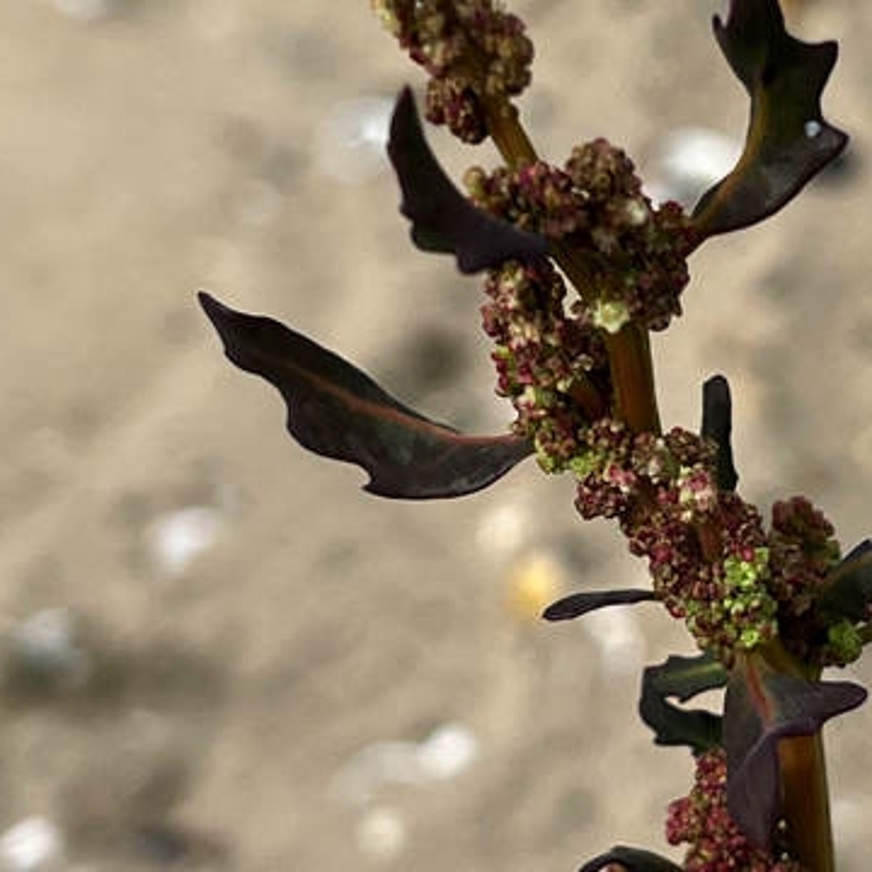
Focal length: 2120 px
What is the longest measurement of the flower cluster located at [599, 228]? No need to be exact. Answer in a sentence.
Based on the photo, the length of the flower cluster located at [599, 228] is estimated at 16 mm.
